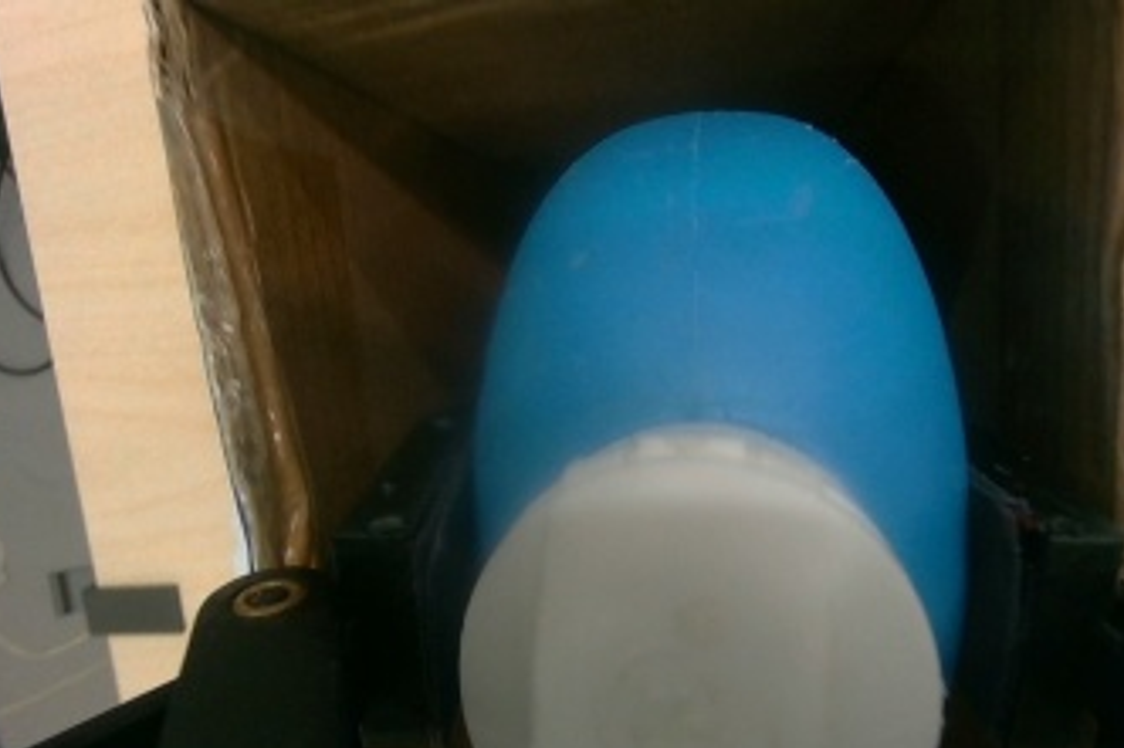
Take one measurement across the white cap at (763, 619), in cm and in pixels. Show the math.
Real span ~ 3.7 cm
Edge pixels: (468, 619), (925, 619)
Span in pixels = 925 - 468 = 457 px
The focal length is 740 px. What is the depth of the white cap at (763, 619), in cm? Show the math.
Depth = focal length * real span / span in pixels = 740 * 3.7 / 457 = 6.0 cm
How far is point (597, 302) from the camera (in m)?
0.075
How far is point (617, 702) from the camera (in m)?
0.059
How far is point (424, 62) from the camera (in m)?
0.088
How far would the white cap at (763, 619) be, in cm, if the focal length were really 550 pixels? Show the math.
Depth = focal length * real span / span in pixels = 550 * 3.7 / 457 = 4.5 cm
